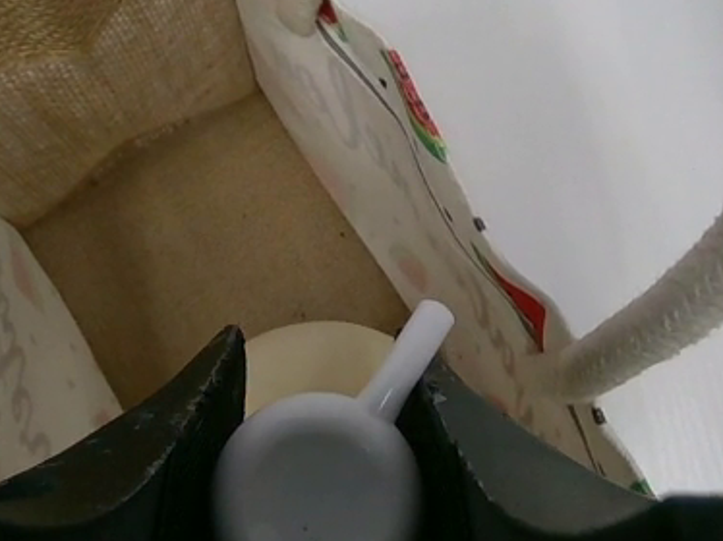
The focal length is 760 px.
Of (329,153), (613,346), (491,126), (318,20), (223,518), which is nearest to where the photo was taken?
(223,518)

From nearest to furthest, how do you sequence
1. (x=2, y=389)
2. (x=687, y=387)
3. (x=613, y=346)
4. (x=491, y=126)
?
(x=613, y=346) → (x=2, y=389) → (x=687, y=387) → (x=491, y=126)

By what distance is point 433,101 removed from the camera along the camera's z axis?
335 mm

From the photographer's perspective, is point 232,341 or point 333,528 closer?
point 333,528

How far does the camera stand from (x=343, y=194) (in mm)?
300

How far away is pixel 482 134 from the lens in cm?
33.2

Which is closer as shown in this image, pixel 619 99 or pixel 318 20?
pixel 318 20

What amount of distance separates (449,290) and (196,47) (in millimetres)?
114

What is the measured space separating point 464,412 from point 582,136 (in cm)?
25.8

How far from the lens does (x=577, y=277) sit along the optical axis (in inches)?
12.53

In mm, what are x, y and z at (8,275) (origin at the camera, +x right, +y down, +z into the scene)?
(-116, 2, 246)

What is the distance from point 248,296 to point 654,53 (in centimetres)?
21.4

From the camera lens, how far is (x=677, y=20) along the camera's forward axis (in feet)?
1.148

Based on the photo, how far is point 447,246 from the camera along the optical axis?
0.668 feet

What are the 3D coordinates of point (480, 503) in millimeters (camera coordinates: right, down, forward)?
(11, 22, 74)

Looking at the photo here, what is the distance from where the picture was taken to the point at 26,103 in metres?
0.209

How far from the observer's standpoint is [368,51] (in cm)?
17.5

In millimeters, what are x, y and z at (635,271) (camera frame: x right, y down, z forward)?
(114, 0, 320)

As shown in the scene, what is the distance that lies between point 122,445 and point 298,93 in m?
0.181

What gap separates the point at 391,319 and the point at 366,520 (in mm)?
211

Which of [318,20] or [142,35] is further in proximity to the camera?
[142,35]

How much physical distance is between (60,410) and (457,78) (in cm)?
21.5

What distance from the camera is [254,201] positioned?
320 mm
